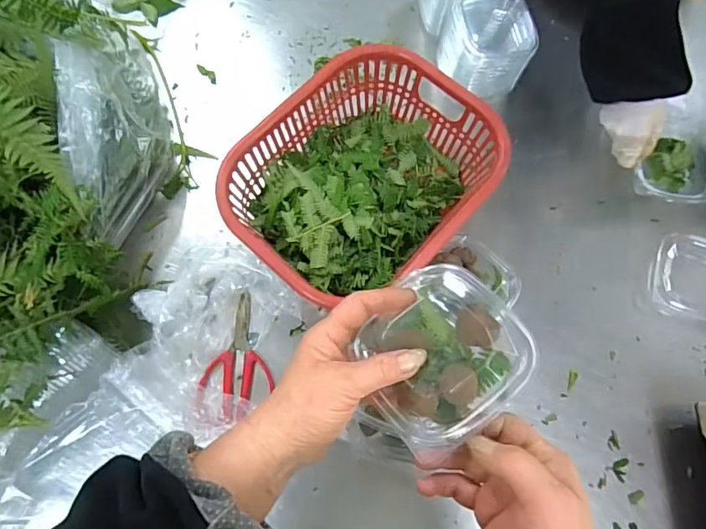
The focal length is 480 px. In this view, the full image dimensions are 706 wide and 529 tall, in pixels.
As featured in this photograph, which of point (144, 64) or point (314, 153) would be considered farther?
point (144, 64)

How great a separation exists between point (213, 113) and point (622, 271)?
0.681m

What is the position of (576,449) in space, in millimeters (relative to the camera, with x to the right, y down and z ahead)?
(289, 239, 619)

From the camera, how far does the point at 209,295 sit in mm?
661

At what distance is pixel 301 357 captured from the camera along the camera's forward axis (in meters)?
0.332

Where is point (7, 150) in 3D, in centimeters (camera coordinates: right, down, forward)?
(-38.6, -12.8, 53.6)

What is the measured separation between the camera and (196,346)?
2.112 ft

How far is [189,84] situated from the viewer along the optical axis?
0.806 metres

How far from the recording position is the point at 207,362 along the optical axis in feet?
2.103

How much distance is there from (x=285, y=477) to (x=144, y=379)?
0.952 feet

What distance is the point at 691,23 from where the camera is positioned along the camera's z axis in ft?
2.838

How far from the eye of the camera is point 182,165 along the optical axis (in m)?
0.753

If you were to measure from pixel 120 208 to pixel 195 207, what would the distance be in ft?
0.382

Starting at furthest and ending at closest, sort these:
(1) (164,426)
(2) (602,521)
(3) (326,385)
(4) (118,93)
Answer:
(4) (118,93)
(2) (602,521)
(1) (164,426)
(3) (326,385)

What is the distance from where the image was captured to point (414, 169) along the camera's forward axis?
73.7 centimetres

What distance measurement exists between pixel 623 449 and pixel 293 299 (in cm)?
47.0

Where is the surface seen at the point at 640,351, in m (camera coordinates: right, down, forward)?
(0.394, 0.119, 0.659)

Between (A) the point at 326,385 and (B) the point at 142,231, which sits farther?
(B) the point at 142,231

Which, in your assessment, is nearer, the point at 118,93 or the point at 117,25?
the point at 118,93

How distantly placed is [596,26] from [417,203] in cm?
31.9

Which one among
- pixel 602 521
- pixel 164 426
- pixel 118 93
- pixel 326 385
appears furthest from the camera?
pixel 118 93

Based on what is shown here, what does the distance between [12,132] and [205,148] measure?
0.265 metres

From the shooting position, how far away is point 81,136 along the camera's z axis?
617mm
